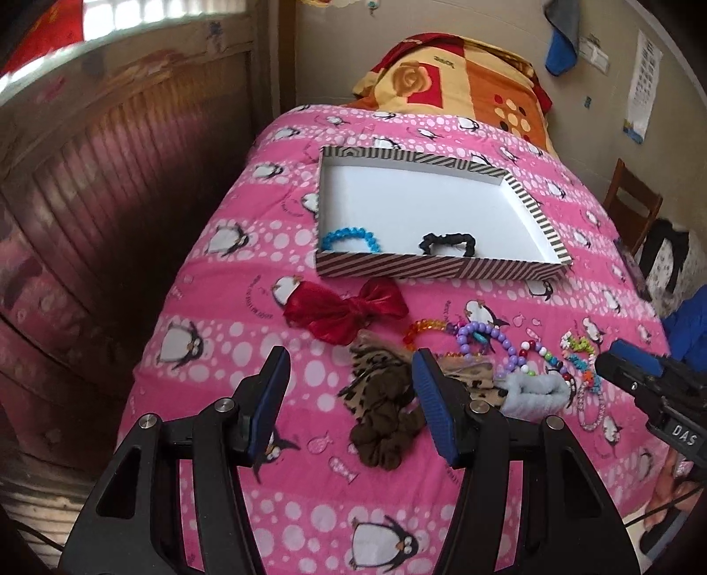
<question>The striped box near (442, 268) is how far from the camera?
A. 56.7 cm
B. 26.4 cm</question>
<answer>B. 26.4 cm</answer>
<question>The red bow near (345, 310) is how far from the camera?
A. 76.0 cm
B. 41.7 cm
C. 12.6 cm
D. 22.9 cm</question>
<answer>D. 22.9 cm</answer>
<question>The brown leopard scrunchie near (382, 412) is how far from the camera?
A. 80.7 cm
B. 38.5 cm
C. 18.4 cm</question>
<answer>C. 18.4 cm</answer>
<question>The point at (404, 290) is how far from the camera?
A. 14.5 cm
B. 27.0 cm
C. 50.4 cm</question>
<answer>B. 27.0 cm</answer>
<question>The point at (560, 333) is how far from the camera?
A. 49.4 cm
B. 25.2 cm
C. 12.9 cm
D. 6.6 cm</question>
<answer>B. 25.2 cm</answer>
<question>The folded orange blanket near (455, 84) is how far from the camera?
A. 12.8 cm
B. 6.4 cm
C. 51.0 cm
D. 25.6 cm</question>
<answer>C. 51.0 cm</answer>
